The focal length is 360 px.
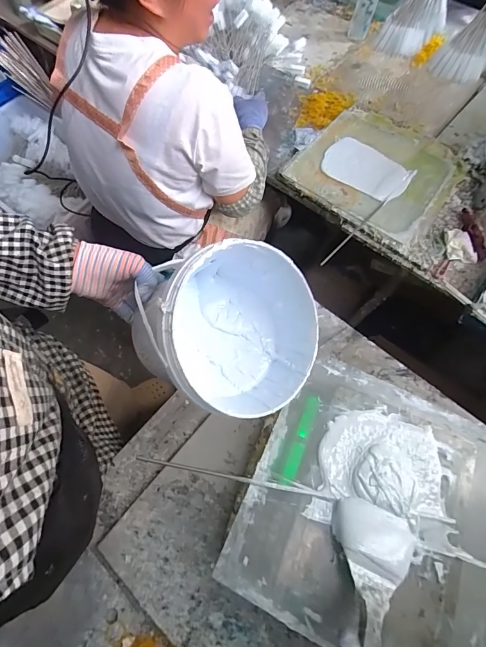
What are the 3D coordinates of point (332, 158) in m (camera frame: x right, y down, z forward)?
(0.230, -0.435, 0.924)

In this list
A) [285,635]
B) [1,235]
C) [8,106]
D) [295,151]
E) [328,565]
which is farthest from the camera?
[8,106]

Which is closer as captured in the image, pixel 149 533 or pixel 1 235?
pixel 1 235

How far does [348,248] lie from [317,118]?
42.8 centimetres

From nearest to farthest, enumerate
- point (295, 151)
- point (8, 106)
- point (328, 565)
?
point (328, 565), point (295, 151), point (8, 106)

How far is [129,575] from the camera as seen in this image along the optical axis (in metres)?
0.581

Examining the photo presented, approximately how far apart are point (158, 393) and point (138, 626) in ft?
2.510

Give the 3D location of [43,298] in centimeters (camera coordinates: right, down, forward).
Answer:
(-23.5, -3.1, 40.4)

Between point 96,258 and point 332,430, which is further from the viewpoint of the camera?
point 332,430

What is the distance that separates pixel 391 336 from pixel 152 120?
3.209ft

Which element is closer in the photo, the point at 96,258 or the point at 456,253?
the point at 96,258

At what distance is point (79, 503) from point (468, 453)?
0.540 meters

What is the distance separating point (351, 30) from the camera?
108.7 centimetres

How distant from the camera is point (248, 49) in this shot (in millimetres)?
1055

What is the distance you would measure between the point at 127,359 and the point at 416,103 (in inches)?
50.16

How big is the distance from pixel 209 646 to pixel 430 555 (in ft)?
1.108

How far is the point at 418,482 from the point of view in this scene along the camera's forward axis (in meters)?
0.543

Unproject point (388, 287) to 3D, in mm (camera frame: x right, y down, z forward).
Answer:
(396, -106, 1016)

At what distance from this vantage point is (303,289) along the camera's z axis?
467 mm

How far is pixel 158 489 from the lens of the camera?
0.626 meters

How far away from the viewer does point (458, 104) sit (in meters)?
1.005

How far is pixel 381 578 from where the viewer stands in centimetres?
47.7

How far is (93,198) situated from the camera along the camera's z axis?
29.97 inches
